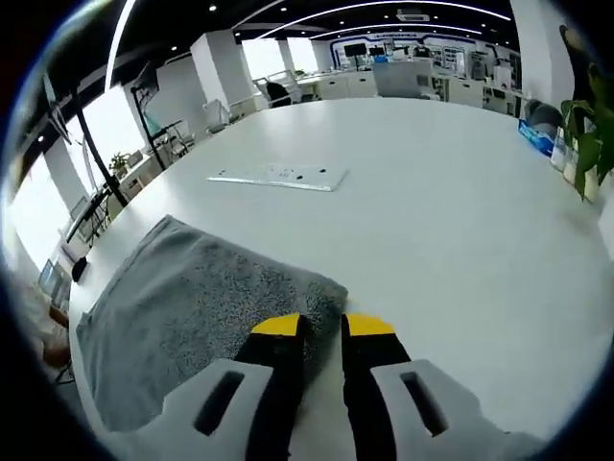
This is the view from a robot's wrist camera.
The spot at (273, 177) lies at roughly 0.300 metres from the camera.
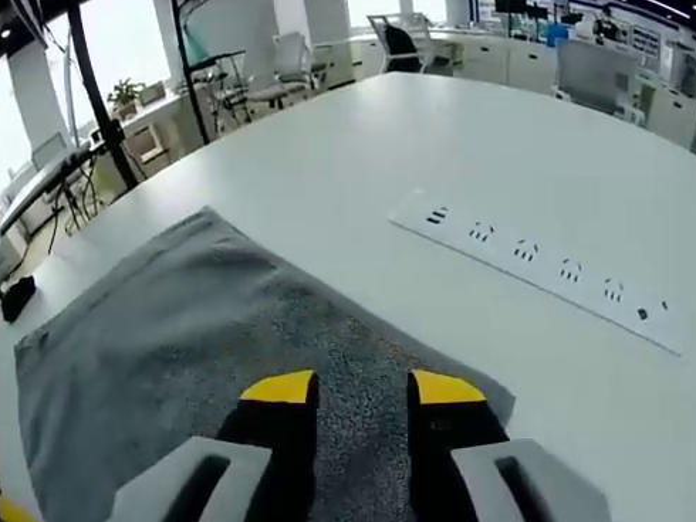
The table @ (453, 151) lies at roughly 0.345 metres from the camera.
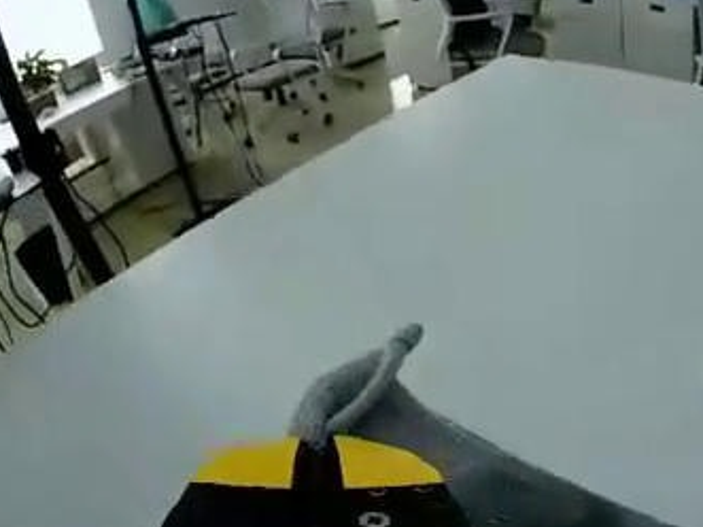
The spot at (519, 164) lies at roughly 0.419 metres from the camera.
